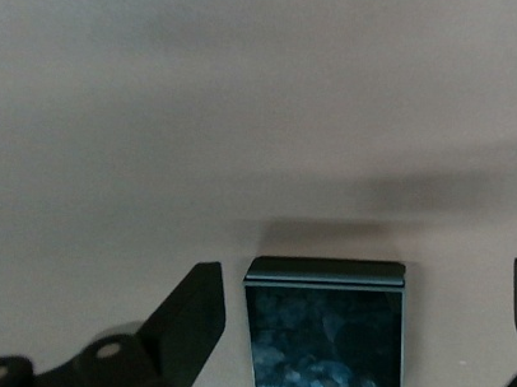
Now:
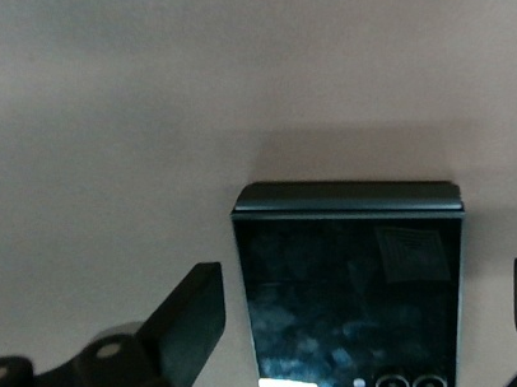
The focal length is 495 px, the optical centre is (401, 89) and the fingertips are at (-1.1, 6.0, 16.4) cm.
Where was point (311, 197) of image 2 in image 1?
[299, 271]
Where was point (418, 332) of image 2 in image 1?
[371, 372]
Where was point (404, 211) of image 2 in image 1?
[363, 285]
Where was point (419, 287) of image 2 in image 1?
[372, 340]
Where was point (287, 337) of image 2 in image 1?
[278, 370]
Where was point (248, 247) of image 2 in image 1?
[254, 304]
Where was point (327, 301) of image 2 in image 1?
[307, 345]
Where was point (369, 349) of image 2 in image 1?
[337, 381]
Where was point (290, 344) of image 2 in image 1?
[280, 375]
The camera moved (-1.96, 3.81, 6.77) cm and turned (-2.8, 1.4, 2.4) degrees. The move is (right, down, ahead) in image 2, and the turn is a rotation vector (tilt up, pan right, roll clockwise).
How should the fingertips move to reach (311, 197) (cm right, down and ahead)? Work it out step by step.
Same point in image 1: (299, 271)
Lens distortion: small
Corrected for the turn = (299, 271) rotated by (2.8, -1.4, -2.4) degrees = (295, 249)
Shift in y = 249 - 197 = 52 px
Pixels from centre = 249 - 89 = 160 px
Depth = (focal length * move down - pixels from centre * move ahead) / shift = (495 * 3.81 - 160 * 6.77) / 52 = (1885.95 - 1083.2) / 52 = 802.75 / 52 = 15.4 cm
Right of the camera = (x - centre x) * depth / focal length = (311 - 401) * 15.4 / 495 = -2.8 cm
Down from the camera = (y - centre y) * depth / focal length = (197 - 89) * 15.4 / 495 = 3.4 cm
From the fingertips = (right, down, depth) - fingertips = (-2.8, 3.4, 15.4) - (-1.1, 6.0, 16.4) = (-1.7, -2.6, -1.0) cm
Would the fingertips close on that exact spot? no
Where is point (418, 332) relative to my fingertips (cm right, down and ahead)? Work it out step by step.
Same point in image 1: (371, 372)
Lens distortion: small
Corrected for the turn = (371, 372) rotated by (2.8, -1.4, -2.4) degrees = (371, 342)
Shift in x = 371 - 418 = -47 px
Pixels from centre = 371 - 401 = -30 px
Depth = (focal length * move right - pixels from centre * move ahead) / shift = (495 * (-1.96) - (-30) * 6.77) / (-47) = (-970.2 - (-203.1)) / (-47) = -767.1 / (-47) = 16.3 cm
Right of the camera = (x - centre x) * depth / focal length = (418 - 401) * 16.3 / 495 = 0.6 cm
Down from the camera = (y - centre y) * depth / focal length = (332 - 89) * 16.3 / 495 = 8.0 cm
From the fingertips = (right, down, depth) - fingertips = (0.6, 8.0, 16.3) - (-1.1, 6.0, 16.4) = (1.7, 2.0, -0.1) cm
Would the fingertips close on that exact spot? no
